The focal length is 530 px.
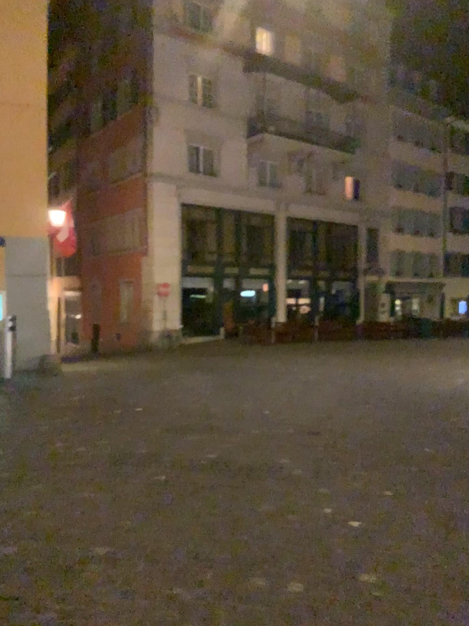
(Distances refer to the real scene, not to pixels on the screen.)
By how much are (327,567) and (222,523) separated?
32.2 inches

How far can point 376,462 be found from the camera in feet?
15.8

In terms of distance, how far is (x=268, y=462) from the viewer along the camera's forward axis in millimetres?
4832

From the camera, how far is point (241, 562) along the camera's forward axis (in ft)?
10.2

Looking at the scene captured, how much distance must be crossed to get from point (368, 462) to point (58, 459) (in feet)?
9.43

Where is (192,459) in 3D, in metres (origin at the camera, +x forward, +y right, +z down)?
(4.89, -0.38, 1.43)

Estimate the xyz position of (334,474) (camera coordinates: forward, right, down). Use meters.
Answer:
(4.55, 0.88, 1.46)

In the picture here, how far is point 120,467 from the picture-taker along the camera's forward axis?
4723 mm

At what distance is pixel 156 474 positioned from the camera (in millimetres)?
4543

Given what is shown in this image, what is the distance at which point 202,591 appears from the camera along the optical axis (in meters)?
2.81

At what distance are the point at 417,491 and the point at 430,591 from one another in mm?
1393

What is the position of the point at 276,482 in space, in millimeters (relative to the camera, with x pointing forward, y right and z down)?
(4387, 355, 1463)

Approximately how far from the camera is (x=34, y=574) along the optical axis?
298cm

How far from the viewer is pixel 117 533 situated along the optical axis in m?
3.47

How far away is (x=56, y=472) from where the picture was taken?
181 inches
